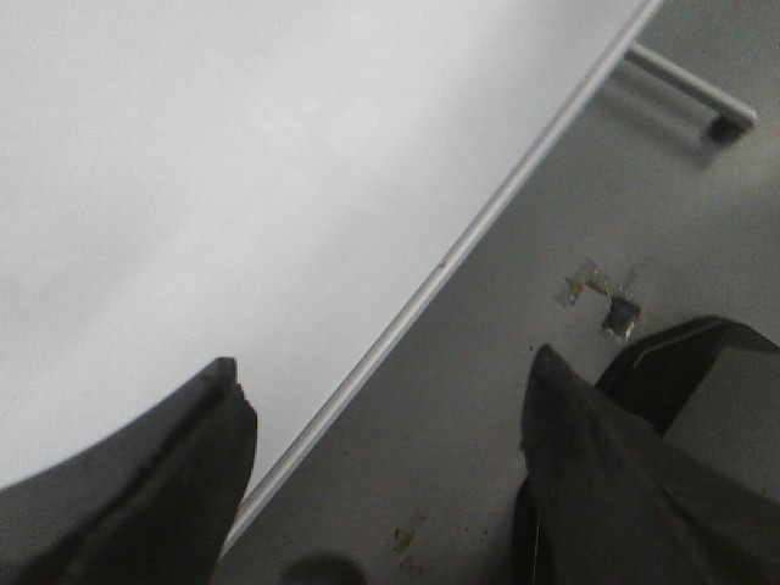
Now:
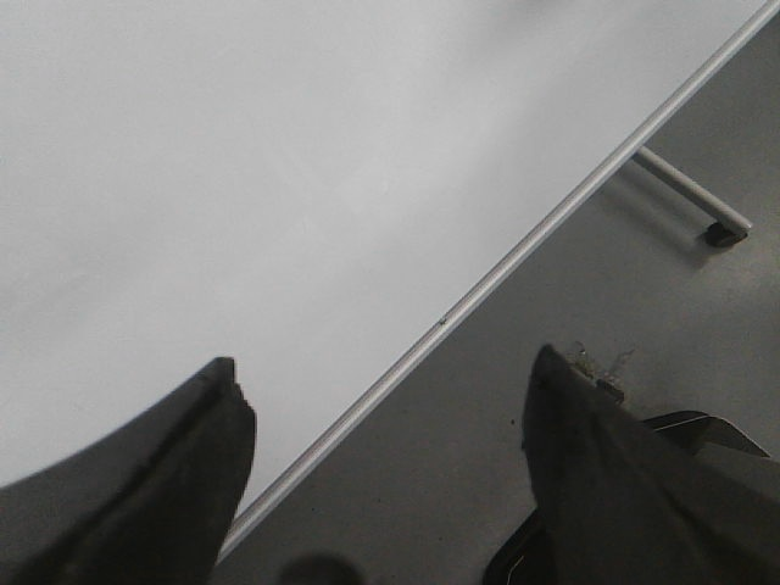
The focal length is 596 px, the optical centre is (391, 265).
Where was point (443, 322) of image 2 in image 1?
[442, 265]
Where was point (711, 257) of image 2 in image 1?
[717, 154]
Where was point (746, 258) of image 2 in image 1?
[754, 151]
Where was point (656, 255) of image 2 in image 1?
[660, 160]
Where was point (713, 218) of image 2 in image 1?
[716, 112]
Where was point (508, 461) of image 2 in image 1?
hidden
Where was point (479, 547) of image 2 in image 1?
[511, 471]
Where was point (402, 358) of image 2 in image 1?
[405, 308]
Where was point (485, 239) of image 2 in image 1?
[476, 173]
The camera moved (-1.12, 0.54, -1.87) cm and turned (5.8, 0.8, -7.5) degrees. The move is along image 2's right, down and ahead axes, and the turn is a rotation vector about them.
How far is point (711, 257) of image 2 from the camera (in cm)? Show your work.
In image 1: (717, 154)
Lens distortion: small
Corrected for the turn = (717, 154) rotated by (-5.8, -0.8, 7.5) degrees = (711, 258)
Disparity in y = 258 - 257 = 1 px, too small to triangulate
Estimated depth ~ 117.5 cm
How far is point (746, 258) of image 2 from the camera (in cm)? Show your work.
In image 1: (754, 151)
Lens distortion: small
Corrected for the turn = (754, 151) rotated by (-5.8, -0.8, 7.5) degrees = (747, 260)
Disparity in y = 260 - 258 = 2 px, too small to triangulate
Estimated depth ~ 117.0 cm
